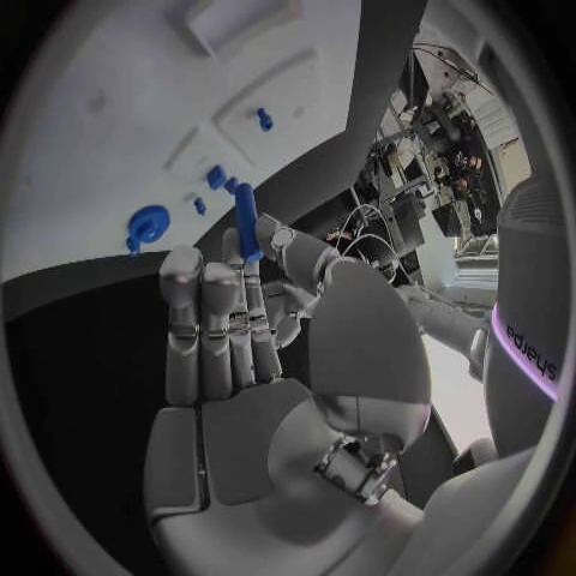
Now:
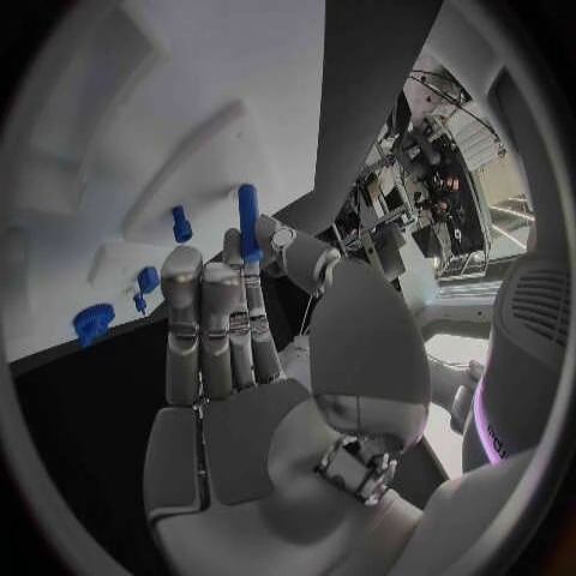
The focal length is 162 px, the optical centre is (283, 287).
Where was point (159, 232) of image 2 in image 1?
[238, 133]
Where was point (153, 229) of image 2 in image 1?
[235, 128]
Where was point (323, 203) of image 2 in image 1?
[349, 151]
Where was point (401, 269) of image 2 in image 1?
[420, 240]
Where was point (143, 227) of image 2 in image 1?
[231, 123]
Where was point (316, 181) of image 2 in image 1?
[346, 125]
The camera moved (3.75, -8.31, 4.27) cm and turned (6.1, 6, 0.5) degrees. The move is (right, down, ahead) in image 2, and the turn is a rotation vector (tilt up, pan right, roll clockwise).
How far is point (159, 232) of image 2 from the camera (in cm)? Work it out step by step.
In image 1: (238, 133)
Lens distortion: too large to triangulate
Depth: about 10.8 cm
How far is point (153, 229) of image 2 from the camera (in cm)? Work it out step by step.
In image 1: (235, 128)
Lens distortion: too large to triangulate
Depth: about 10.1 cm
